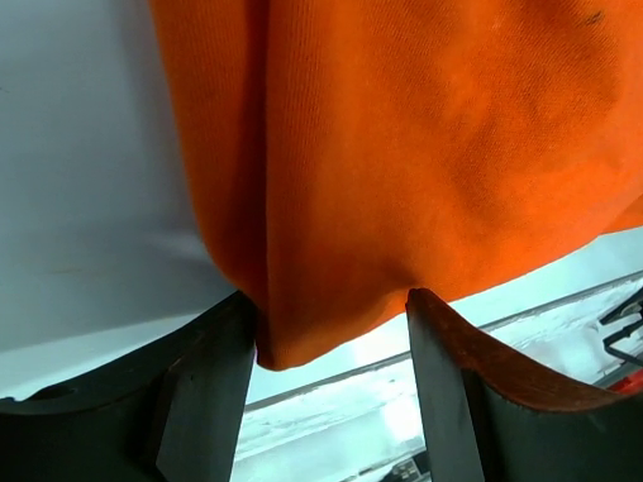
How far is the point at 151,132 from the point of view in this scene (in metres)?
0.090

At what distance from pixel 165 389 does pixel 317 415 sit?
24.0cm

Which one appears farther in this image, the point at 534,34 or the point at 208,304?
the point at 208,304

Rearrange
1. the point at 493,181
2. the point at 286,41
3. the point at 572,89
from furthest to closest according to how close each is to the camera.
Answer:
1. the point at 493,181
2. the point at 572,89
3. the point at 286,41

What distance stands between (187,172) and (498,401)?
69 millimetres

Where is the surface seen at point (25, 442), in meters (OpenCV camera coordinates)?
(-0.028, 0.019, 0.047)

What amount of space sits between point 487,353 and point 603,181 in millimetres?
81

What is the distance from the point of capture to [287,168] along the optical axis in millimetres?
97

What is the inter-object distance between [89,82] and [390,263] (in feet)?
0.293

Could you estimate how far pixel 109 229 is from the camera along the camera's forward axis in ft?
0.345

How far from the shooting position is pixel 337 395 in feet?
0.922

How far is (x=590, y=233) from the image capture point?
0.167m

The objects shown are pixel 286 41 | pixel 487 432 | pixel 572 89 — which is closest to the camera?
pixel 487 432

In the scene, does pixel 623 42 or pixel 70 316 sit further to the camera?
pixel 70 316

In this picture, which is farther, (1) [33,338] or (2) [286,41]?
(1) [33,338]

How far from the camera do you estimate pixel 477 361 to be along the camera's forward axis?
0.085m

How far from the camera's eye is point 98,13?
0.230 feet

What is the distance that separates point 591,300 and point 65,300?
1.217 ft

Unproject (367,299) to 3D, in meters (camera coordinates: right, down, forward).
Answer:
(0.014, 0.017, 0.147)

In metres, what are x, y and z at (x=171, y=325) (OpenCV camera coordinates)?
(-0.044, 0.025, 0.147)

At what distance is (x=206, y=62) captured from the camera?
78 millimetres

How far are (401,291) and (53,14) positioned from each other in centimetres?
11.4

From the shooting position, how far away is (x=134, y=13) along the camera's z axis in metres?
0.072
